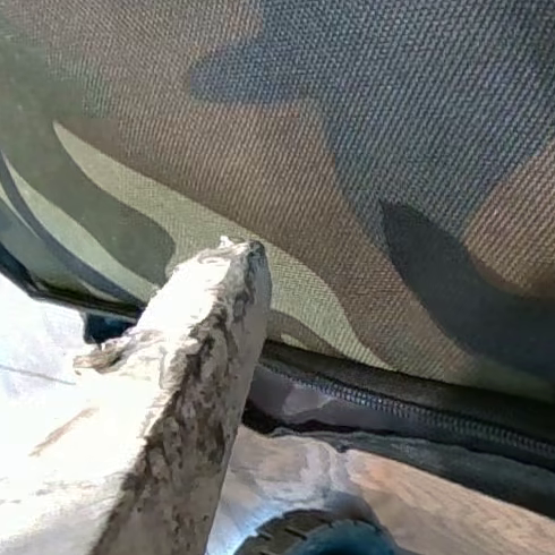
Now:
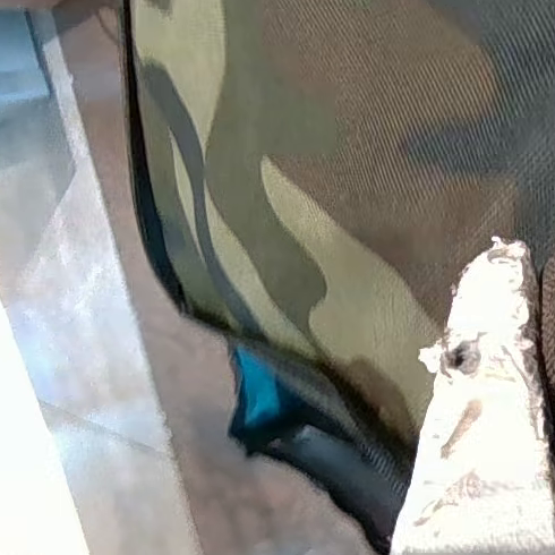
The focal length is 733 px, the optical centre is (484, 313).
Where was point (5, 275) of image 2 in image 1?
out of view
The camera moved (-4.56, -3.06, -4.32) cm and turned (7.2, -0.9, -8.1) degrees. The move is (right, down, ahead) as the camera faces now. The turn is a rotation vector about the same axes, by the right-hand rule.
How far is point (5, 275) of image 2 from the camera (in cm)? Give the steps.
Same point in image 1: out of view, so can't triangulate
Depth by eye ≈ 111.0 cm
